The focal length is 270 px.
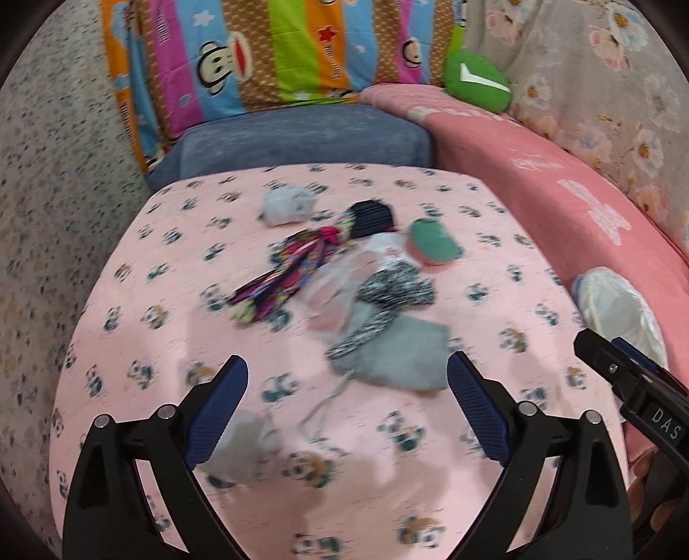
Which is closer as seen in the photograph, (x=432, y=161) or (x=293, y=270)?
(x=293, y=270)

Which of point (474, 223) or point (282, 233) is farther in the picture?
point (474, 223)

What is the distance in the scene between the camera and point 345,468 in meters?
0.16

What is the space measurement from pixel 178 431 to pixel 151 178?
3.052 feet

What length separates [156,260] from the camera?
28.7 cm

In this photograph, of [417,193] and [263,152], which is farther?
[263,152]

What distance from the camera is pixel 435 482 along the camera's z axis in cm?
15.0

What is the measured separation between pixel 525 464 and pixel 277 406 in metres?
0.18

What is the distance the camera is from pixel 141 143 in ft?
1.90

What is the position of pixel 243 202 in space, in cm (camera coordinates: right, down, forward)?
(-15.5, -11.8, 36.9)

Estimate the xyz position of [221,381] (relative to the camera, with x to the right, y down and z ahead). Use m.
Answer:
(-0.047, 0.038, 0.086)

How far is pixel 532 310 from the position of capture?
10.18 inches

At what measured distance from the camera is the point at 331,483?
0.15m

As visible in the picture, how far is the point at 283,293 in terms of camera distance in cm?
24.8

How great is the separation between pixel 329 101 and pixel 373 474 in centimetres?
109.2

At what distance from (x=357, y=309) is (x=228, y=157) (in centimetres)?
48.1

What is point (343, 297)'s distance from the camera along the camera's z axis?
0.785 ft
